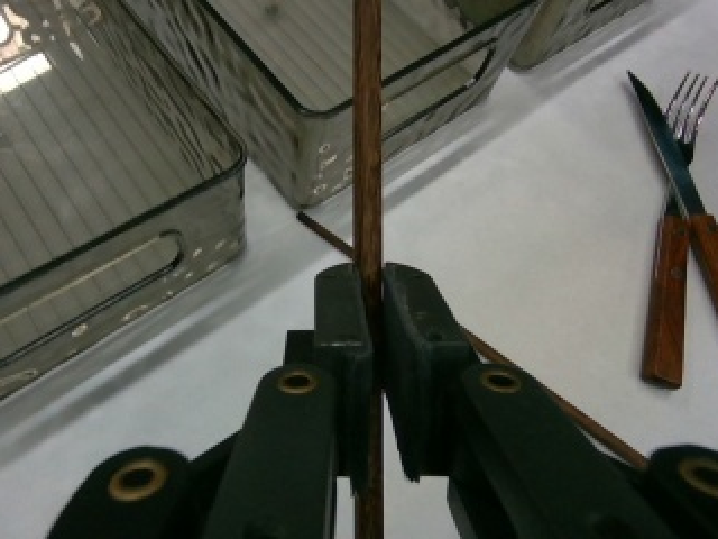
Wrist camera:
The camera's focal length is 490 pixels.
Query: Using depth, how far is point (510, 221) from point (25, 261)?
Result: Estimated: 0.245 m.
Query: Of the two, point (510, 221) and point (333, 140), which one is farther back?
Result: The farther one is point (510, 221).
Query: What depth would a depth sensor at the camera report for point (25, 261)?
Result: 0.216 m.
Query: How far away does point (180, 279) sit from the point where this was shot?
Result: 0.211 m, roughly.
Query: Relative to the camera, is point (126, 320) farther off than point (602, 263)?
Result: no
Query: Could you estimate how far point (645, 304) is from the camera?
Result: Close to 0.263 m.
